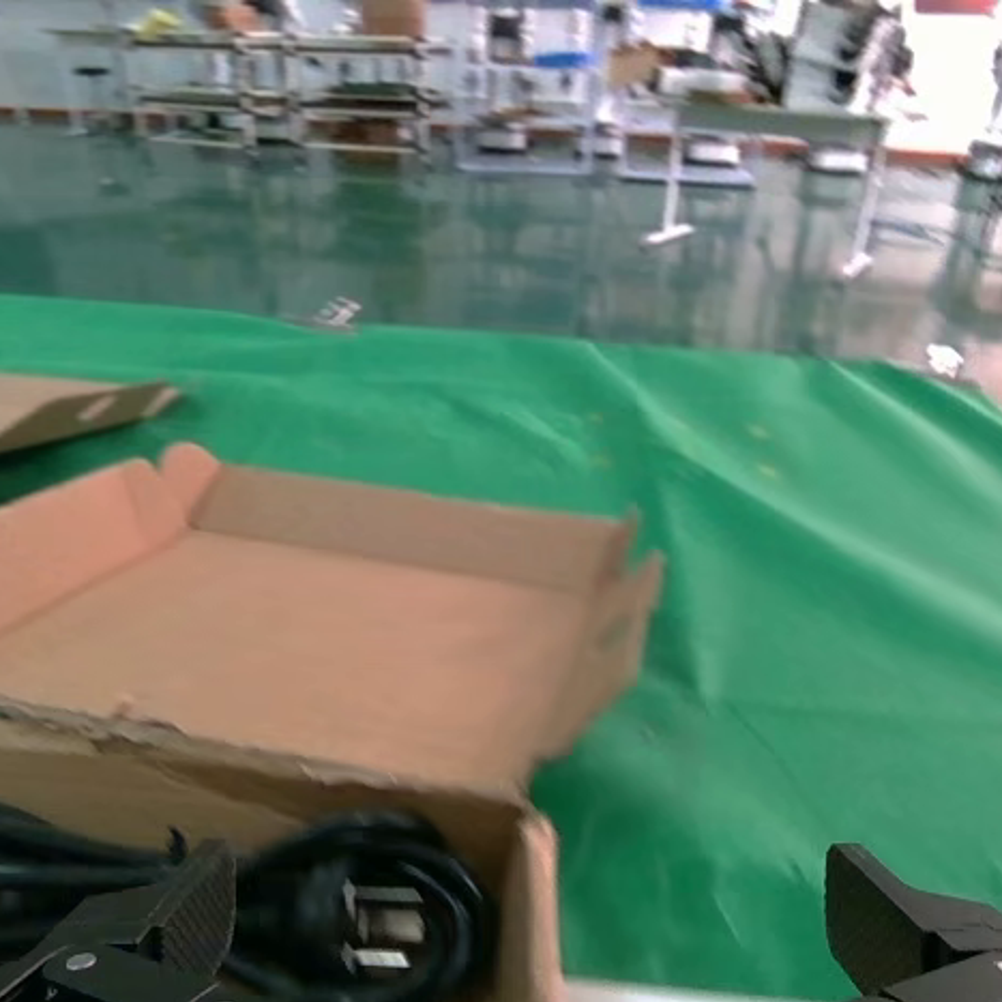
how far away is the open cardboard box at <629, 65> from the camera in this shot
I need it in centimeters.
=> 309.8
